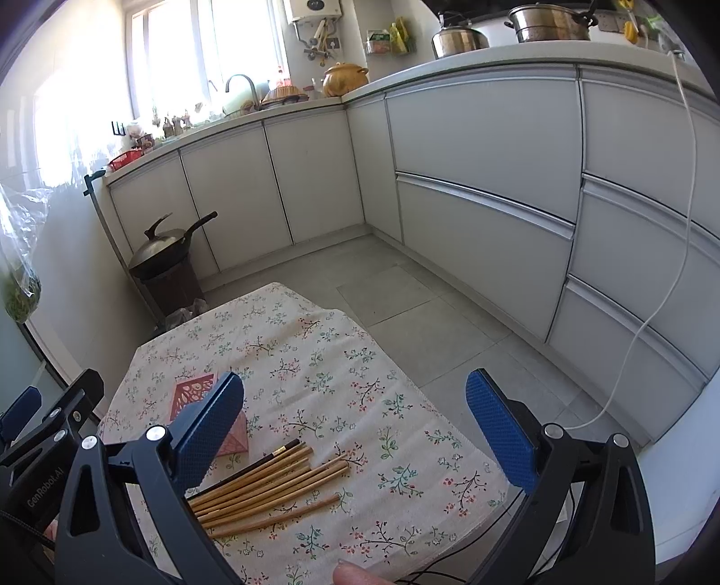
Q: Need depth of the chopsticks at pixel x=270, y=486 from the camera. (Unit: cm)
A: 27.6
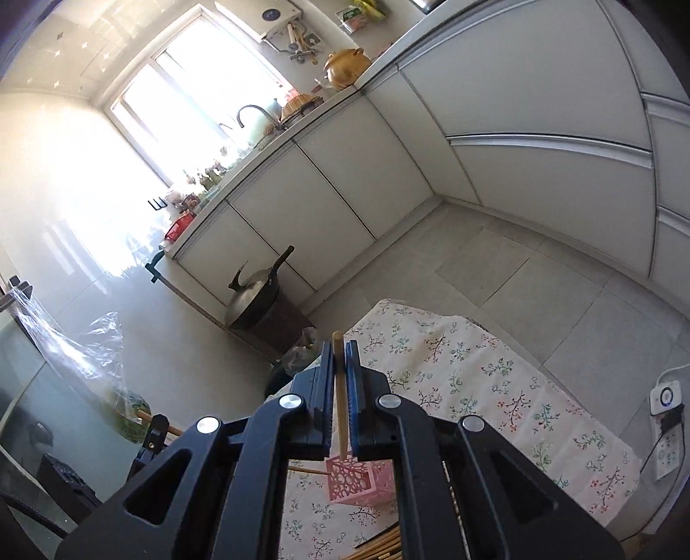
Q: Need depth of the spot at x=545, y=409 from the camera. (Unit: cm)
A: 24.7
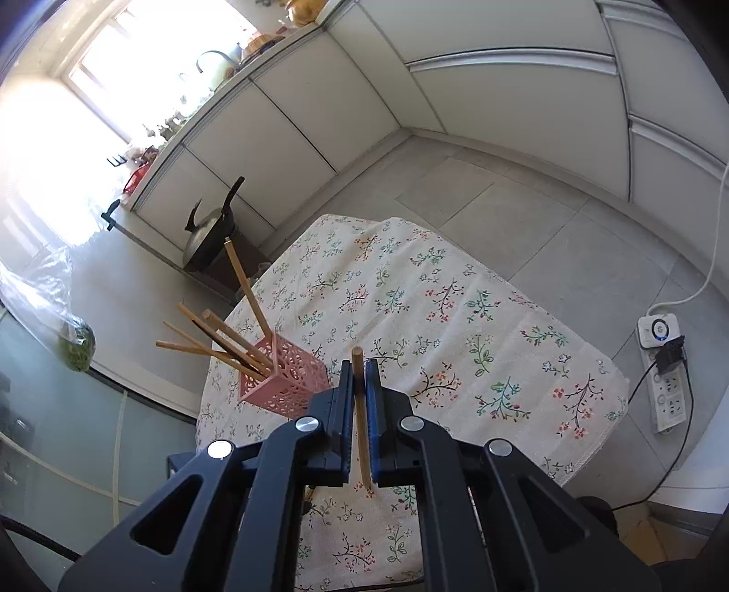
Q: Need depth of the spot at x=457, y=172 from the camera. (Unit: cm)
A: 87.7
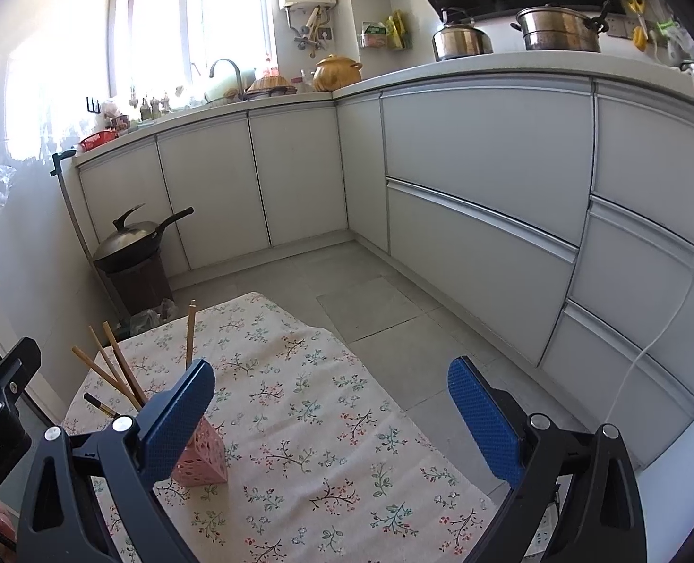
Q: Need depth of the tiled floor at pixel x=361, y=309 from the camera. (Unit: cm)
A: 102.1
